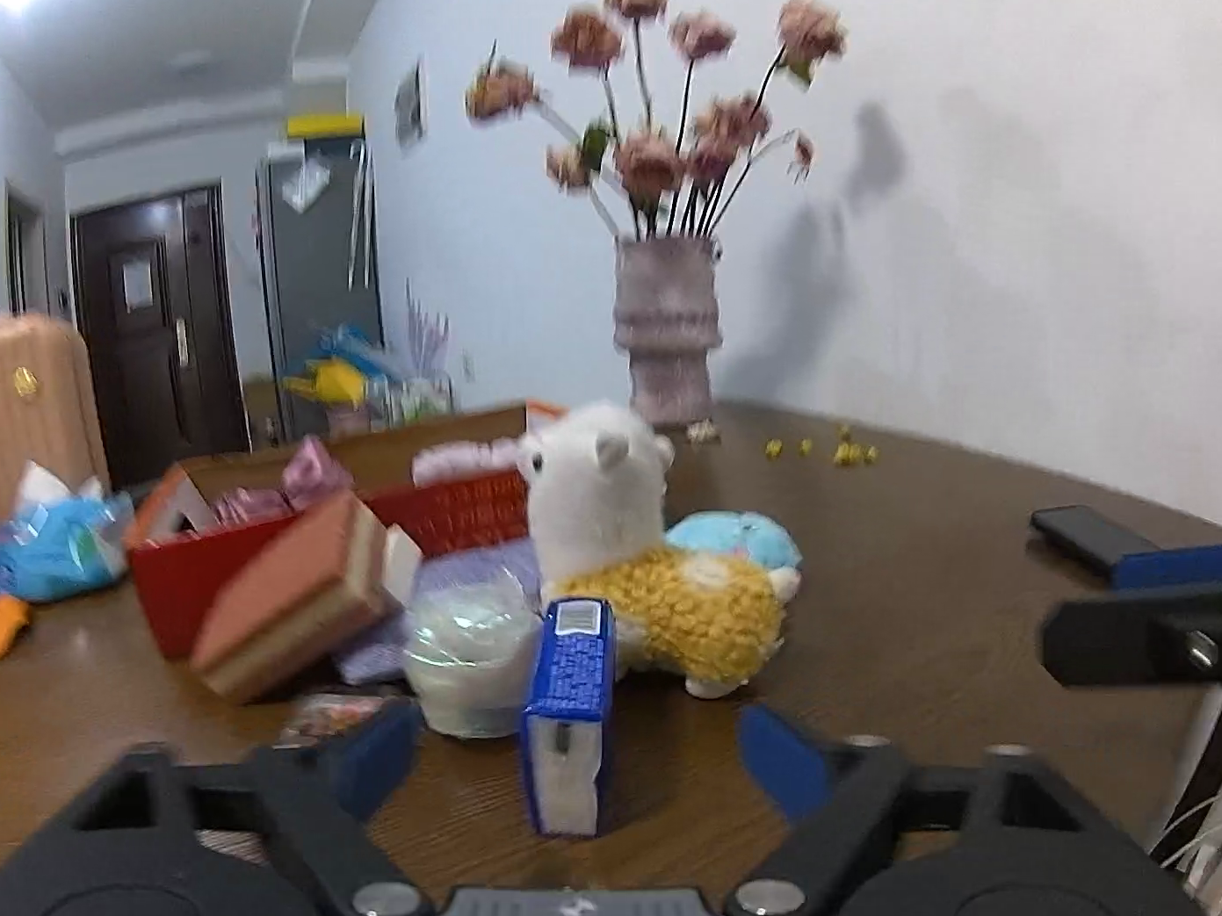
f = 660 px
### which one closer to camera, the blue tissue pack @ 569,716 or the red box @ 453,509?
The blue tissue pack

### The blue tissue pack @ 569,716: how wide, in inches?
1.0 in

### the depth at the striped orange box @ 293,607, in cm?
26.1 cm

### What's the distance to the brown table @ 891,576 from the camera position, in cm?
37.3 cm

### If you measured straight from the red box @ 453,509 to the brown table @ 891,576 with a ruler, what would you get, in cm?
26.6 cm

